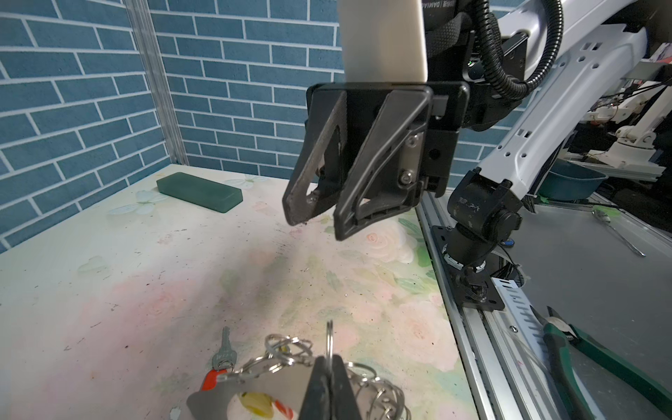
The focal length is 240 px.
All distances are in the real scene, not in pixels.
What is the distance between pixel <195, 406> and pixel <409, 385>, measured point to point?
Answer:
228 millimeters
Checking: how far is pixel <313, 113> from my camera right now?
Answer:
129 millimeters
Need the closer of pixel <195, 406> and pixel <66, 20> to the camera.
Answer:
Pixel <195, 406>
